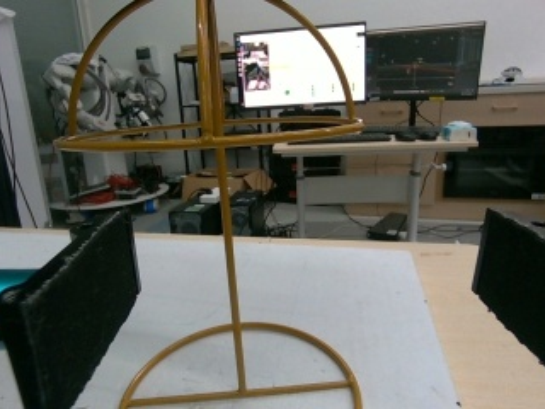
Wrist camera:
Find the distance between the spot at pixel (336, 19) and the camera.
Roughly 2.88 meters from the viewpoint.
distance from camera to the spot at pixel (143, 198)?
Roughly 2.92 meters.
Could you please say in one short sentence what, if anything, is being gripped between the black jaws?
The jaws are open and don't appear to be gripping anything.
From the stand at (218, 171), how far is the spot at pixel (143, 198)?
2.89 meters or so.
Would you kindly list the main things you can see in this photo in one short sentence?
I can see a gold-coloured wire stand on a table, two black gripper jaws, two monitors on a desk, a dark shelf, a cardboard box and a white machine in the background.
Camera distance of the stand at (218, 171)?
Roughly 0.21 meters from the viewpoint.
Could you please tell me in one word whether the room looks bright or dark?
Bright
